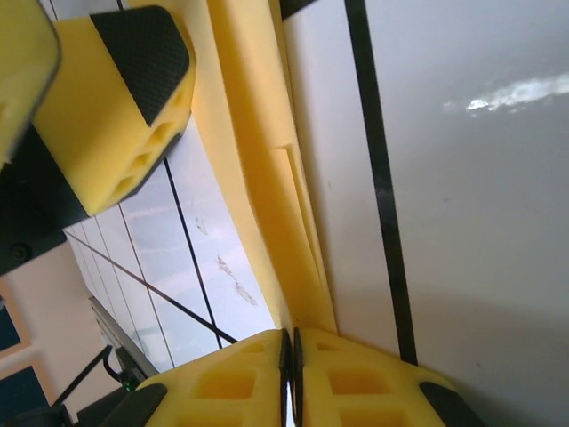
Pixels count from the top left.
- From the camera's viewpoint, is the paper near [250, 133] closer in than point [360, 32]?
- No
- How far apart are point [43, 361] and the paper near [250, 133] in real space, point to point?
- 68.3 cm
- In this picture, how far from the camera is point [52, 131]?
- 9.7 cm
